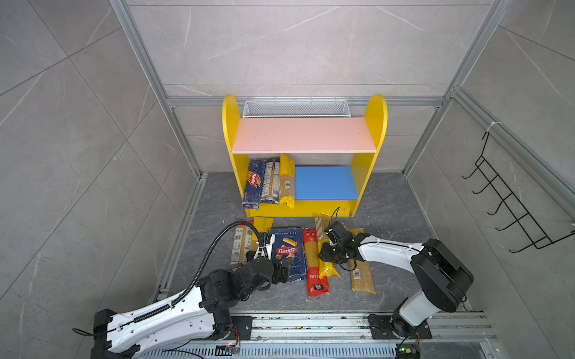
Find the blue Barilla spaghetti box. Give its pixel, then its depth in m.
(252, 191), 0.914 m
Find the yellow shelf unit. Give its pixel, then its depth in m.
(343, 151), 0.738 m
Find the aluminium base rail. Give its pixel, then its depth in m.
(312, 335), 0.741 m
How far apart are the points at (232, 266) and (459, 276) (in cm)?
51.7
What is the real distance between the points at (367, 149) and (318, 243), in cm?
43.8
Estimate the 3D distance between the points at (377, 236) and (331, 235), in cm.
34.8
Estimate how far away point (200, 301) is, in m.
0.476
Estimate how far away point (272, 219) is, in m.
1.022
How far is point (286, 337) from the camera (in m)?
0.741
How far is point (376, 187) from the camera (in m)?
1.164
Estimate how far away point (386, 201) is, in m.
1.108
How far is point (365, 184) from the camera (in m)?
0.863
